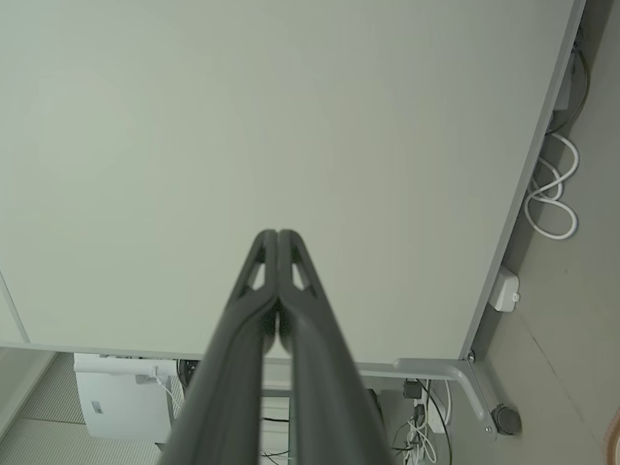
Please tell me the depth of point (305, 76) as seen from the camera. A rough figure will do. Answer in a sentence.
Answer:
From the lens, point (305, 76) is about 64 centimeters away.
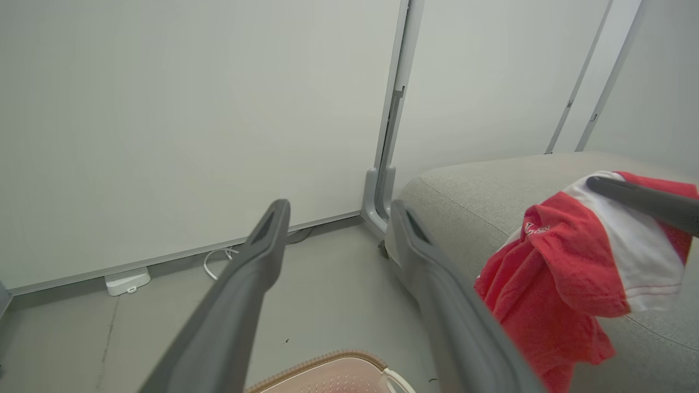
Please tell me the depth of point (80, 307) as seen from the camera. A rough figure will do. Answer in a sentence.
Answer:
From the lens, point (80, 307) is about 60 centimeters away.
